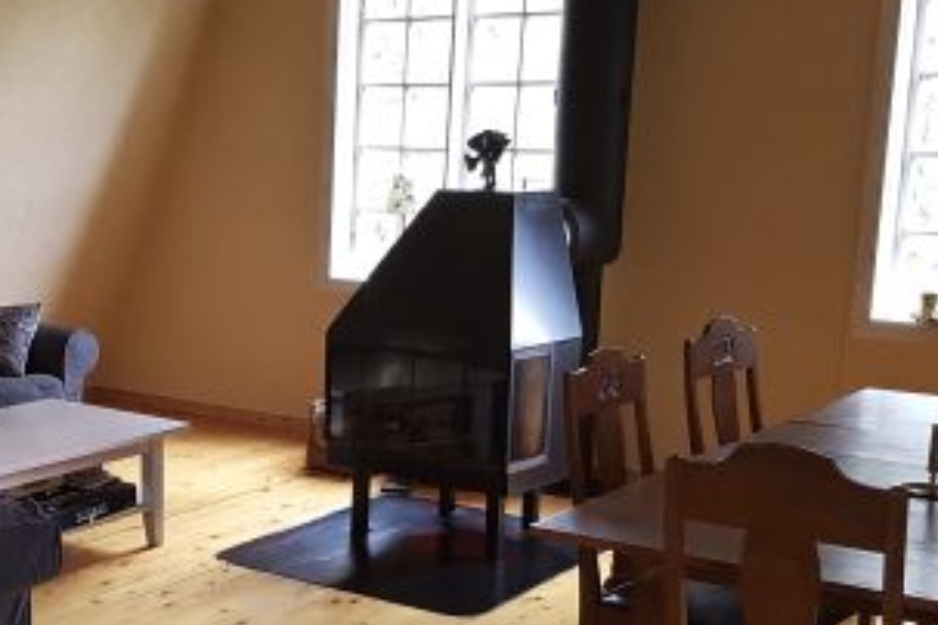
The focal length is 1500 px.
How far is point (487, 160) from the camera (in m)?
5.672
